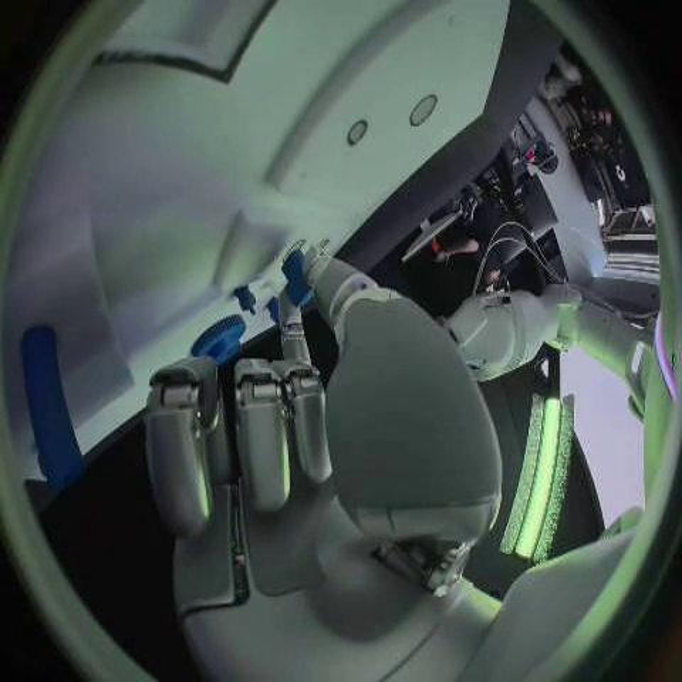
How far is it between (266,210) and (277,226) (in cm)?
1.5

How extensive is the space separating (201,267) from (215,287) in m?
0.029

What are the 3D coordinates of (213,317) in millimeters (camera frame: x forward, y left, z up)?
(143, 103, 16)

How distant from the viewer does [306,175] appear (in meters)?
0.079

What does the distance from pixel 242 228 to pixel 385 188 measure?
0.139 m

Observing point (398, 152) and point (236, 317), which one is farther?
point (236, 317)

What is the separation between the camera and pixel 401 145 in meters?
0.100

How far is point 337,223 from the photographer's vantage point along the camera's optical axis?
15.5cm

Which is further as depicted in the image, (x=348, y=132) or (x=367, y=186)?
(x=367, y=186)

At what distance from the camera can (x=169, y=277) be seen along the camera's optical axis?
0.227ft

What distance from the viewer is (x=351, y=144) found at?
0.077m

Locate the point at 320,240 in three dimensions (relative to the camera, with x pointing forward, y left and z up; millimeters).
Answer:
(157, 13, 69)

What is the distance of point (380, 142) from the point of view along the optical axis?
8.7 centimetres

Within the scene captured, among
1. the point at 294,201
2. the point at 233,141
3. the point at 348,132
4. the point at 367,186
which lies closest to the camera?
the point at 233,141

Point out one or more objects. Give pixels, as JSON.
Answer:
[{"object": "long blue bar", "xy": [46, 405]}]

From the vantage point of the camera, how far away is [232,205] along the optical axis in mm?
69

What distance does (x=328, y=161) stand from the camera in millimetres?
80
